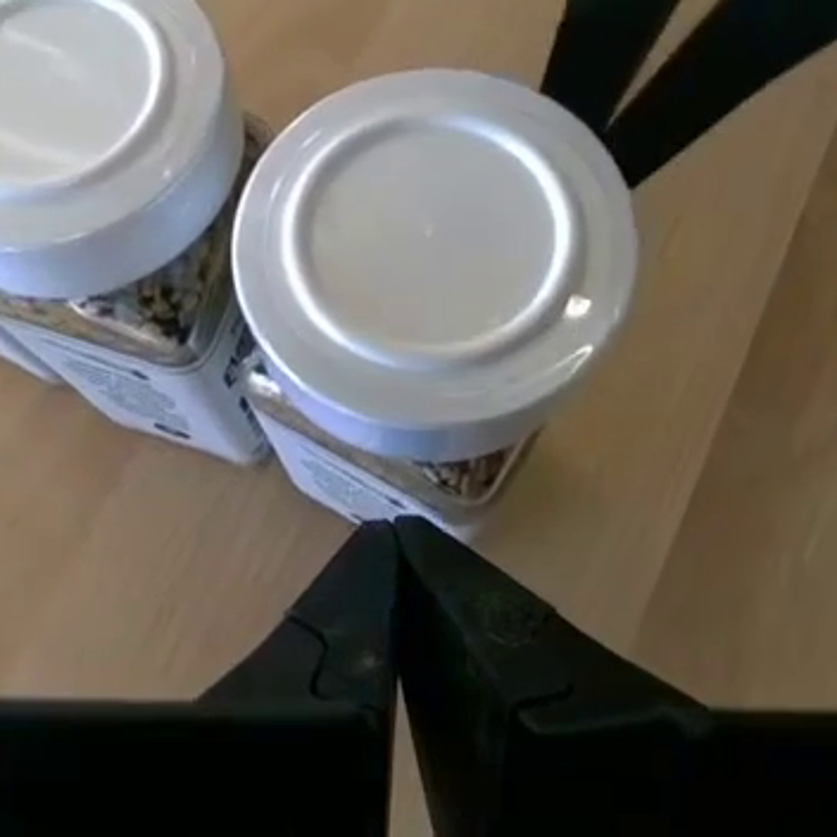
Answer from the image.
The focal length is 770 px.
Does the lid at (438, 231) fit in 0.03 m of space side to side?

No.

